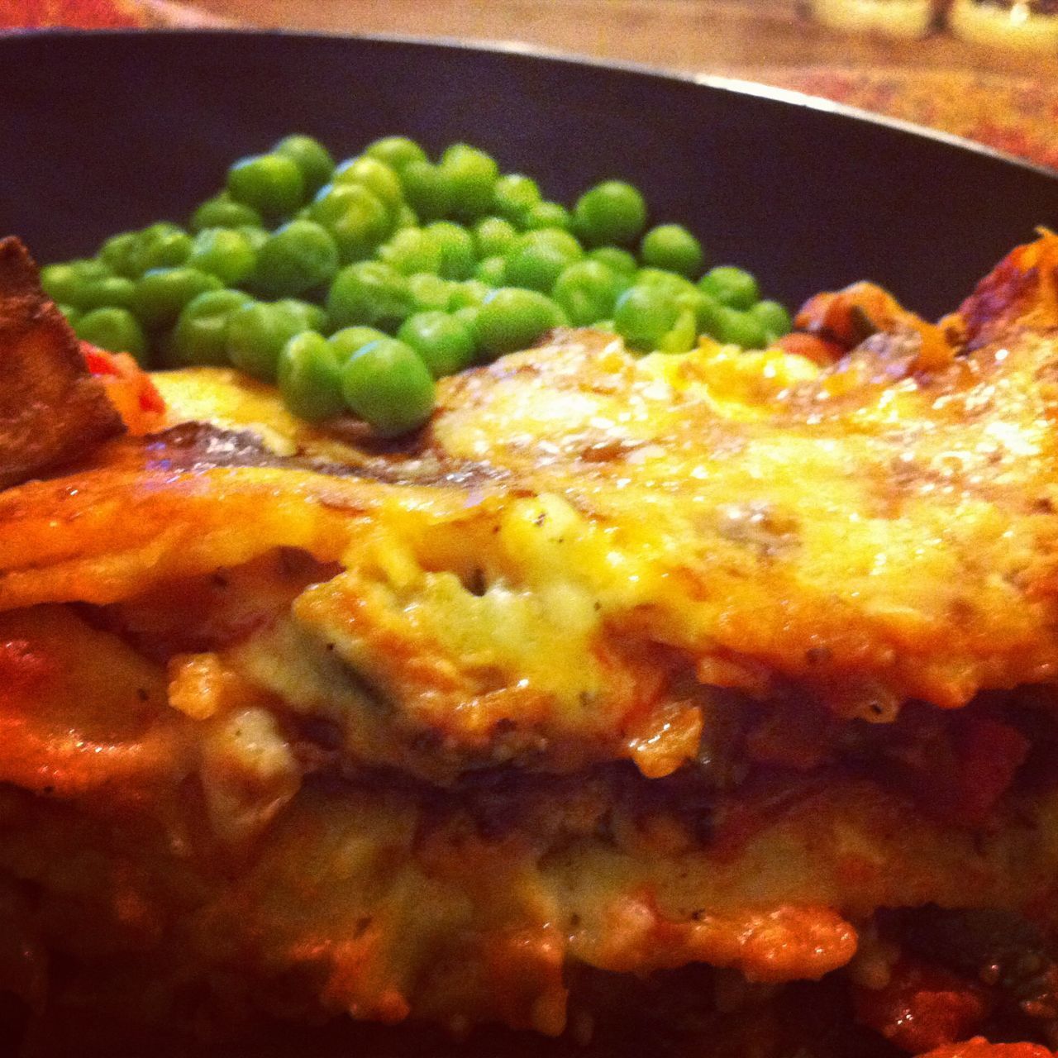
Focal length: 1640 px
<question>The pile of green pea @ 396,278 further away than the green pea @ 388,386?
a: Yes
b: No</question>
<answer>a</answer>
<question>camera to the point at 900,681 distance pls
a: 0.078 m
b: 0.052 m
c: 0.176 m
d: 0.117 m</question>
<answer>d</answer>
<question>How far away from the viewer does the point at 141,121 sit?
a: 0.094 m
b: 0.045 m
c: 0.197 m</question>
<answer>c</answer>
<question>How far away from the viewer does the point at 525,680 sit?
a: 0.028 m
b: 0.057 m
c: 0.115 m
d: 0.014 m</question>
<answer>c</answer>
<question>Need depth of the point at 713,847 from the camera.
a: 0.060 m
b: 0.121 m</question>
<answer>b</answer>
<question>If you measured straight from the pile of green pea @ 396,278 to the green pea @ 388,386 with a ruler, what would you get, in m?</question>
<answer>0.029 m</answer>
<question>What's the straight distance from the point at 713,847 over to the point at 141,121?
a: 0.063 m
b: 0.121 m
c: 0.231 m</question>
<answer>b</answer>
